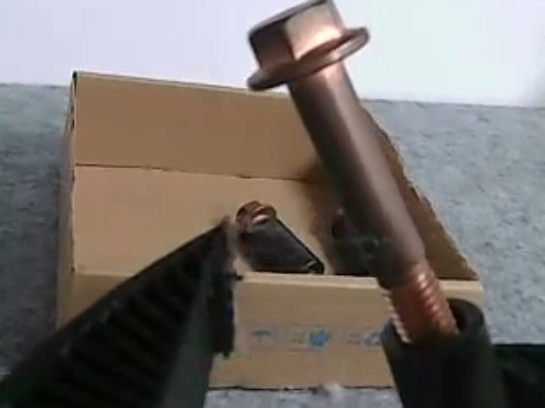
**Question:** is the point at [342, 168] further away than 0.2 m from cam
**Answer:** No

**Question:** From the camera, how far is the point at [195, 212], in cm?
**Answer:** 38.6 cm

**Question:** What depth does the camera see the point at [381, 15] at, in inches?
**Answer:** 20.4 in

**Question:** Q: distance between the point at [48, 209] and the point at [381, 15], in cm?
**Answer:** 26.3 cm

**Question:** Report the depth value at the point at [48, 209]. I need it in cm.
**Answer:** 36.8 cm

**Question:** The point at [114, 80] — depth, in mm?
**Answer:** 376 mm

